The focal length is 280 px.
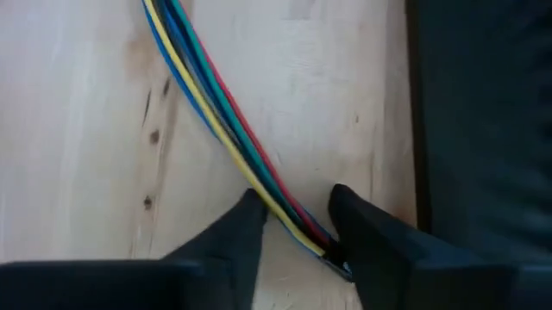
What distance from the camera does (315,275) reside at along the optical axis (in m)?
0.093

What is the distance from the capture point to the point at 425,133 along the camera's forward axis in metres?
0.093

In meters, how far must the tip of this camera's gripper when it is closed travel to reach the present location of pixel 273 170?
0.023

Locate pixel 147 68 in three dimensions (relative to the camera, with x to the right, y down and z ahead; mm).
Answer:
(-46, -31, 99)

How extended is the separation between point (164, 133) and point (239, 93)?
3.0 centimetres

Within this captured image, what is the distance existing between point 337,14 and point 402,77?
1.22 inches

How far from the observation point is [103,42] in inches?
3.96

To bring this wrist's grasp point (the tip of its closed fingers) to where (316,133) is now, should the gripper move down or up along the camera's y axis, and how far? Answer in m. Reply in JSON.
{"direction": "up", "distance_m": 0.026}

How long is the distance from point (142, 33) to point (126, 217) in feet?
0.217

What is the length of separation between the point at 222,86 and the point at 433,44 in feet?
0.241

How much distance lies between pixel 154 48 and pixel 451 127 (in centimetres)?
10.6

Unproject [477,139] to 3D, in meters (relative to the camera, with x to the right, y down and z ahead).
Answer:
(0.067, -0.005, 0.092)

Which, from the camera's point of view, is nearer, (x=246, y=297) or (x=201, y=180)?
(x=246, y=297)

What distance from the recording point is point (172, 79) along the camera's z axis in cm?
9.9

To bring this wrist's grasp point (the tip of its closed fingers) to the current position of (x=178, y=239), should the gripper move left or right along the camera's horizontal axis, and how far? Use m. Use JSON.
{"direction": "left", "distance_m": 0.045}

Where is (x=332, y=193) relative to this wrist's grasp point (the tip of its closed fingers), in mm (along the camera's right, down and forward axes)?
(9, -5, -10)

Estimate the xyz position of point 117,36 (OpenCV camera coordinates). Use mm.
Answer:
(-57, -43, 100)

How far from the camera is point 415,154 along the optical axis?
0.304ft

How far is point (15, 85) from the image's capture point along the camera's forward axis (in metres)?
0.107

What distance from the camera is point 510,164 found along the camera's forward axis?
9.1 cm

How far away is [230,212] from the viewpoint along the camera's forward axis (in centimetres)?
8.2

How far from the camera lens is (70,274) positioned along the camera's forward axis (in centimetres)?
3.3

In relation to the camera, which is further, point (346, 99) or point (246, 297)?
point (346, 99)

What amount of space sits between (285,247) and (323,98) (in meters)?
0.052
